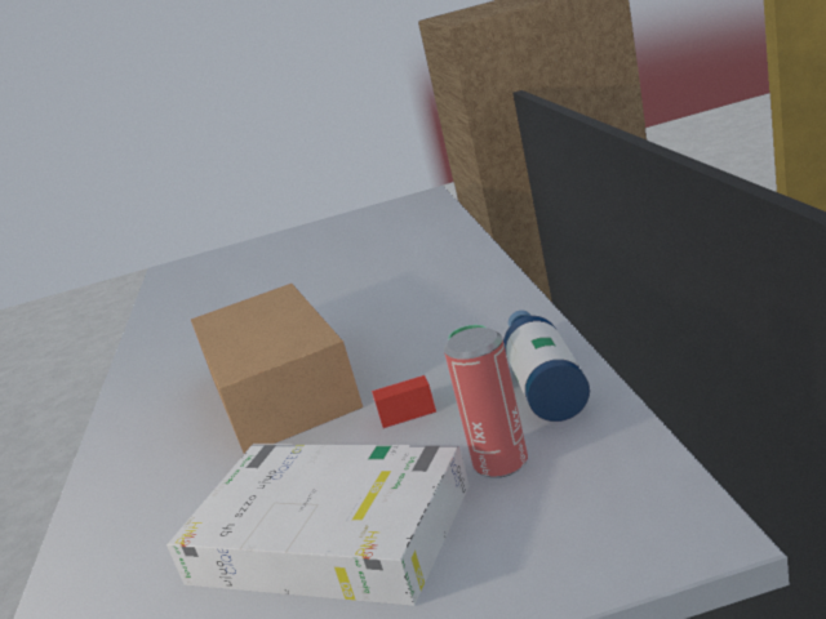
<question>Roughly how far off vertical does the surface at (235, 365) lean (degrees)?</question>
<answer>About 90 degrees</answer>
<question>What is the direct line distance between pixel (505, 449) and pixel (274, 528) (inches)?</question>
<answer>About 8.5 inches</answer>
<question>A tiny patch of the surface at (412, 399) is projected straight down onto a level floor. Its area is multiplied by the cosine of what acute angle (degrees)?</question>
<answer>About 90 degrees</answer>
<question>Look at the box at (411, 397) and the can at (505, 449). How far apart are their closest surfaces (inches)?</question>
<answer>About 4.2 inches</answer>
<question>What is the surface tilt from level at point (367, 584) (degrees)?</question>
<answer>About 90 degrees</answer>
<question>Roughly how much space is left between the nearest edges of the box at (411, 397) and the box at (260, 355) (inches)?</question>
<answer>About 1.5 inches</answer>
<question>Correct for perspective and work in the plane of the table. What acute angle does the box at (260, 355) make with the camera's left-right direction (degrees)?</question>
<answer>About 68 degrees</answer>
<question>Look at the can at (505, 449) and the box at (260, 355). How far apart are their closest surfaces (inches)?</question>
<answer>About 7.5 inches</answer>
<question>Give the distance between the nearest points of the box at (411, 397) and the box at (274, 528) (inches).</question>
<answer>About 3.7 inches</answer>
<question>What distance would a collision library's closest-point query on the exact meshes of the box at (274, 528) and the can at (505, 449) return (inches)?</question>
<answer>About 0.6 inches</answer>
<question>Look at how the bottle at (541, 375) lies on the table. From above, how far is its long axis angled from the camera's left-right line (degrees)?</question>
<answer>About 85 degrees</answer>
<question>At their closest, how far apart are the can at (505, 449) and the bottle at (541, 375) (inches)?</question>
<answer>About 1.4 inches</answer>
